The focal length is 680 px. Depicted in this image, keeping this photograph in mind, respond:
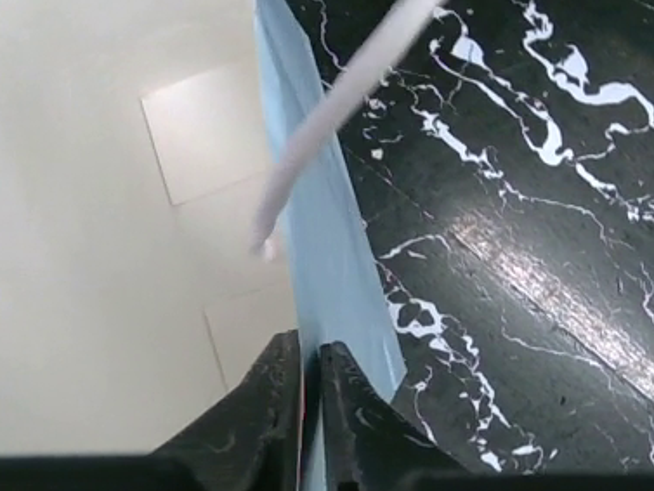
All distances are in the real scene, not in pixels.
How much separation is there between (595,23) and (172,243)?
284 mm

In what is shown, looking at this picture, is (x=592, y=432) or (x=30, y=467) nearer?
(x=30, y=467)

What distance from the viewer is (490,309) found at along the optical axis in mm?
400

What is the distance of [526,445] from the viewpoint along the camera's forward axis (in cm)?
39.6

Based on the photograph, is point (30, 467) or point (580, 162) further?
point (580, 162)

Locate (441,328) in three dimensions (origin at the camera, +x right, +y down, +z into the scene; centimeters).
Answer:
(6.8, 5.0, 40.3)

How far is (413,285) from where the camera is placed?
405 millimetres

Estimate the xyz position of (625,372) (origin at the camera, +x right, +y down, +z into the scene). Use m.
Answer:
(0.174, 0.074, 0.391)

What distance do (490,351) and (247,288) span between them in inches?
7.27

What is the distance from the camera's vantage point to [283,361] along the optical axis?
12.3 cm

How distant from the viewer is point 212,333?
10.64 inches

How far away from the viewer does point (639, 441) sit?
389 millimetres

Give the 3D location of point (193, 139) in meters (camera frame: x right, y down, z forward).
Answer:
(-0.052, -0.041, 0.263)

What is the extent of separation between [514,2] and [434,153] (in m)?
0.100

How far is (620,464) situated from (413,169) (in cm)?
21.1

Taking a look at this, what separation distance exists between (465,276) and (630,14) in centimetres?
17.9

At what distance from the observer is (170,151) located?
262 mm

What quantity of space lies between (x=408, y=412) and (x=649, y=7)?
0.900 ft

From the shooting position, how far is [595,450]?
1.285 ft

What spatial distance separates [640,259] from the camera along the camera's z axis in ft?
1.282
